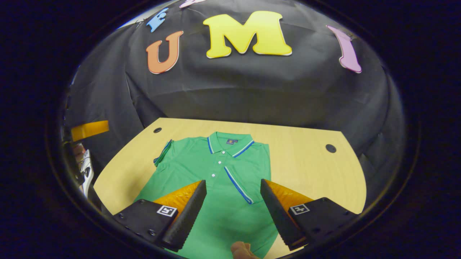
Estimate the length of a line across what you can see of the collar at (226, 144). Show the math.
Physical size ≈ 15.5 cm
Edge pixels: (207, 143), (249, 146)
Apparent size = √((249 − 207)² + (146 − 143)²) = 42 px
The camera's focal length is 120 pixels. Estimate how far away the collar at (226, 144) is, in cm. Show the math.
Distance from the camera = focal length × physical size ÷ apparent size = 120 × 15.5 ÷ 42 = 44.3 cm
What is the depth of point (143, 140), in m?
0.48
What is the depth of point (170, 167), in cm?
33.3
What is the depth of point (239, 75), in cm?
40.9
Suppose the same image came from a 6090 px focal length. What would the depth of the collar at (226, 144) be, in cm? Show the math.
Distance from the camera = focal length × physical size ÷ apparent size = 6090 × 15.5 ÷ 42 = 2247.5 cm
